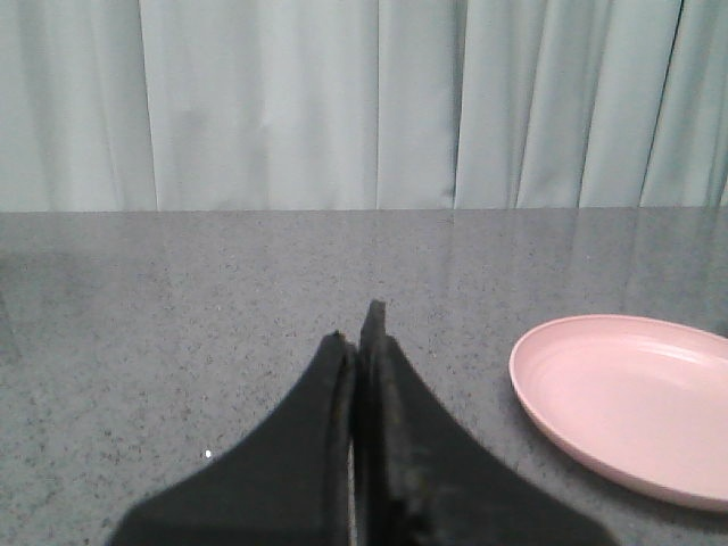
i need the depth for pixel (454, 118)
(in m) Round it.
0.79 metres.
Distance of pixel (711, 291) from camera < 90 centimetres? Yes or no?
Yes.
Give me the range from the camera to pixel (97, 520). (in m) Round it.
0.30 metres.
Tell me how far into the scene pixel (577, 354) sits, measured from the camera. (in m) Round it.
0.44 metres.
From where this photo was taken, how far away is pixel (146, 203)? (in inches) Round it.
32 inches.
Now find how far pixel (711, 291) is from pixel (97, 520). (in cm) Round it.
57 centimetres.
